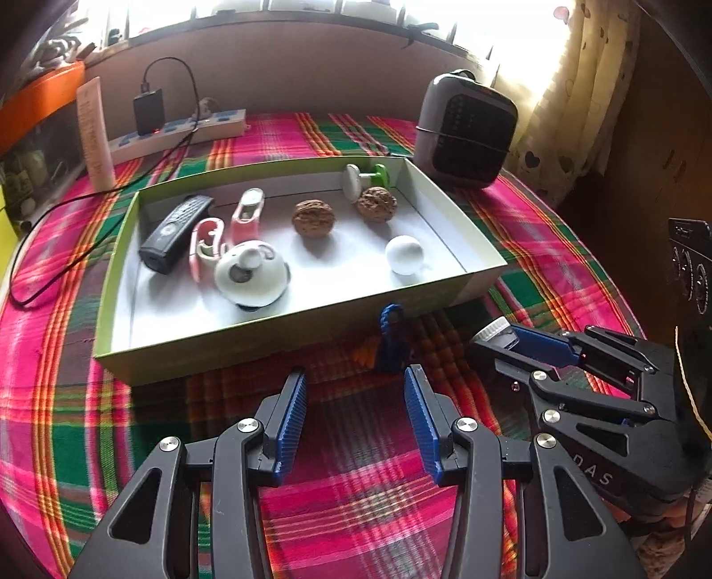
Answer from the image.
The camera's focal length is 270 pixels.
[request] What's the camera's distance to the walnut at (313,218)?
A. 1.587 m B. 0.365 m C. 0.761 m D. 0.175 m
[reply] D
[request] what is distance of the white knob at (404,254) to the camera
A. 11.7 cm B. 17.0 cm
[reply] B
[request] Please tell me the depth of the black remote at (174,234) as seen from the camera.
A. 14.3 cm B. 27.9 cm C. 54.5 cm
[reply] A
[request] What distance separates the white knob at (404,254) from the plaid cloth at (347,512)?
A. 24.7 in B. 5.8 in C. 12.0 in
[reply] B
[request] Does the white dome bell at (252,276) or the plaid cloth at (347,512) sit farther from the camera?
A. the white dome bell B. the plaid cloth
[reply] A
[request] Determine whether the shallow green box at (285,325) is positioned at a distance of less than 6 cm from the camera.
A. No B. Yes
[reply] A
